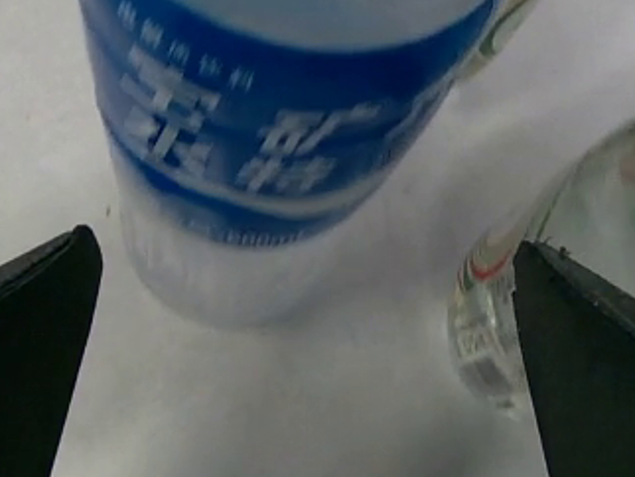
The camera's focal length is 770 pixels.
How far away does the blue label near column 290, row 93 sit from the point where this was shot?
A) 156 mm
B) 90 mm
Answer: B) 90 mm
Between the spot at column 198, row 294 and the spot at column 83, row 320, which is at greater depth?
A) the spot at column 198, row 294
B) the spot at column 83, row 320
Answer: A) the spot at column 198, row 294
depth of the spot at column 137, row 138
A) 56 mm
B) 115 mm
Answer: B) 115 mm
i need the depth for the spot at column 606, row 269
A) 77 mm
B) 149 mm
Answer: B) 149 mm
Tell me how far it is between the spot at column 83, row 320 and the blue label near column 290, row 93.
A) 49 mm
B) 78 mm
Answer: B) 78 mm
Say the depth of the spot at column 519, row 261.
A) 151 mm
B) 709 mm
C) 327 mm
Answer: A) 151 mm
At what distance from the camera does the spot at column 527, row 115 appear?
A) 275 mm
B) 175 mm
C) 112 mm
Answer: A) 275 mm
